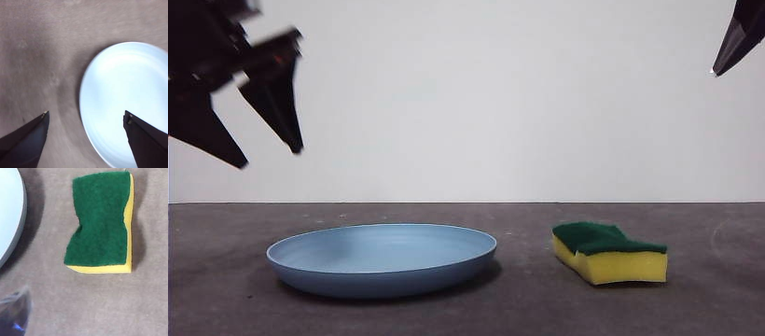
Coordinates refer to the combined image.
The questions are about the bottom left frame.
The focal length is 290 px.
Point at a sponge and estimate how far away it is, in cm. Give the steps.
Pixel: (100, 222)
Edges: (97, 273), (101, 172)
Apparent size = sqrt((101 - 97)**2 + (273 - 172)**2) = 101 px
Real size ~ 10.3 cm
Distance from the camera = focal length * real size / apparent size = 290 * 10.3 / 101 = 29.6 cm
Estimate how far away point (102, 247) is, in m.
0.28
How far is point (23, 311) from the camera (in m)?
0.11
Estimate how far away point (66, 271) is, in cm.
32.2
